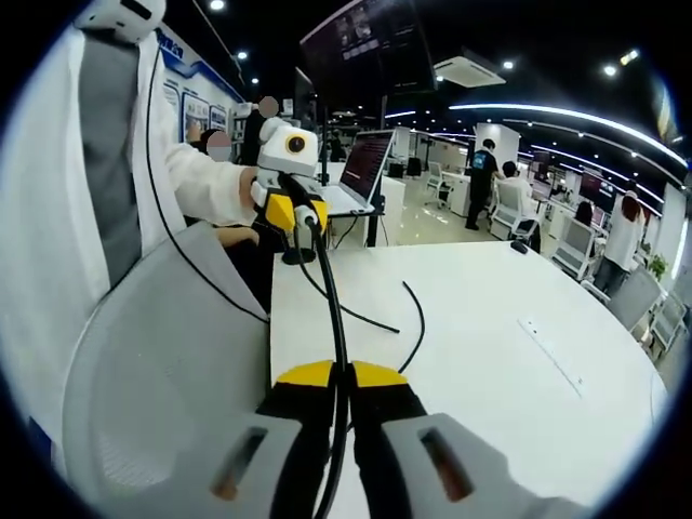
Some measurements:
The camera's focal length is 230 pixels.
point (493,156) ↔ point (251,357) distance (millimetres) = 3702
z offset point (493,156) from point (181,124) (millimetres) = 946
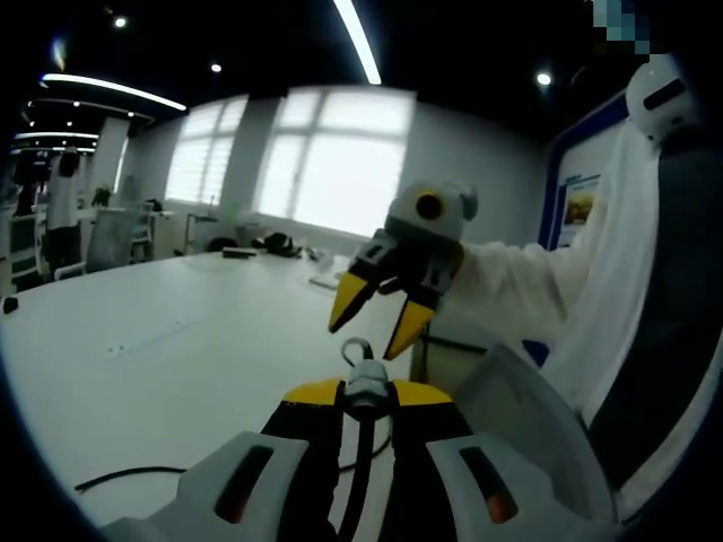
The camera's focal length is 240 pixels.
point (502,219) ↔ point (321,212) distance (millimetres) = 1946
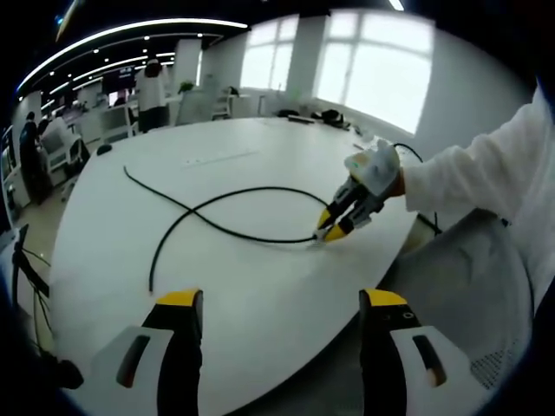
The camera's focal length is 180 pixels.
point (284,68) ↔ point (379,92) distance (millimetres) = 1833
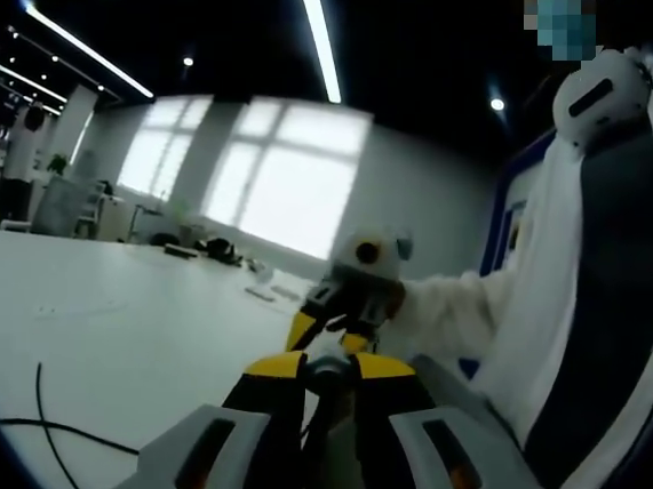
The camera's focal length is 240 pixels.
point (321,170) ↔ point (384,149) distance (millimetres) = 737
